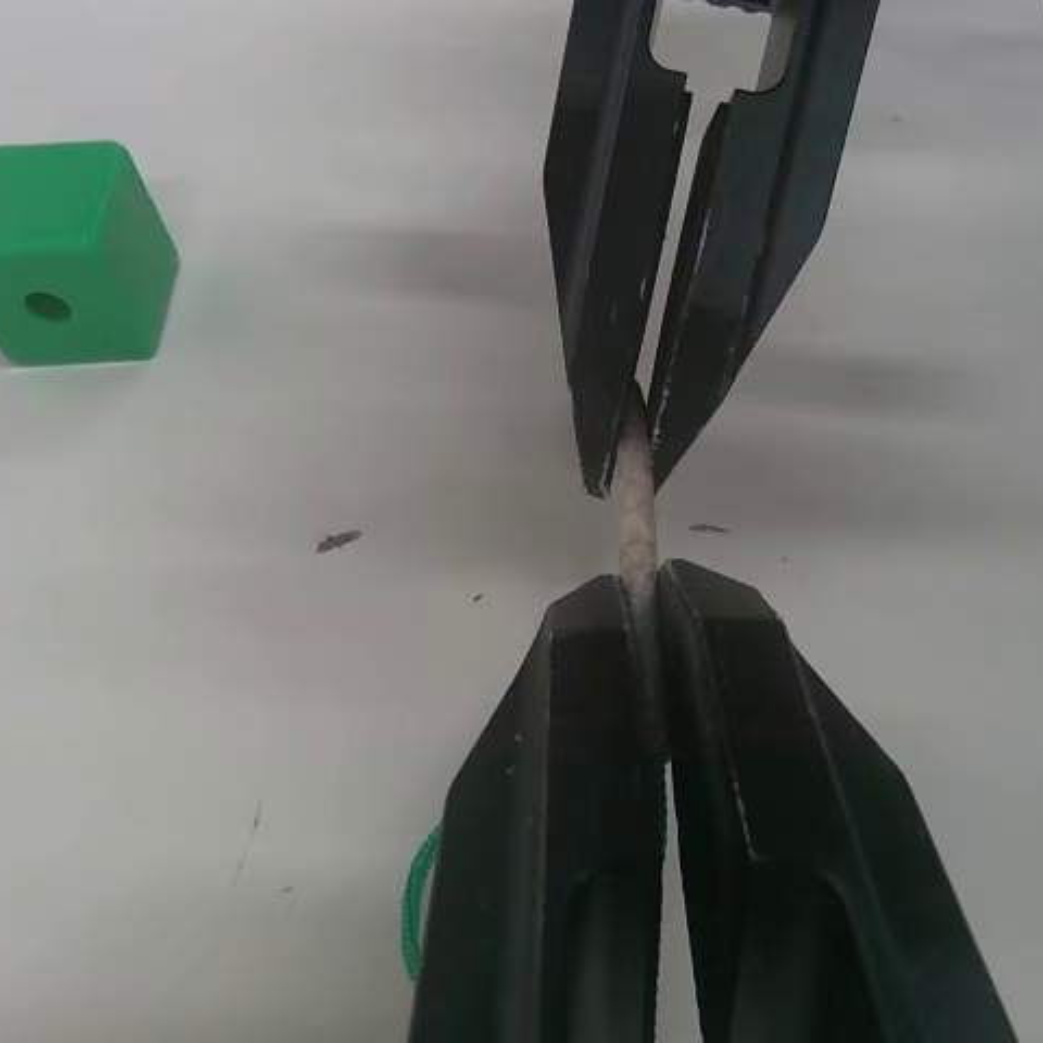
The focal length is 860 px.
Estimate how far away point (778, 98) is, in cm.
10.2
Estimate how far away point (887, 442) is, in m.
0.143
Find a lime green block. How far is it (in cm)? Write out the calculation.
Position in the image: (53, 248)
Edges: (48, 144), (57, 363)
Size in pixels = sqrt((57 - 48)^2 + (363 - 144)^2) = 219 px
Physical size: about 3.9 cm
Distance from the camera = focal length * physical size / size in pixels = 860 * 3.9 / 219 = 15.3 cm
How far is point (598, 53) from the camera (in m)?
0.102
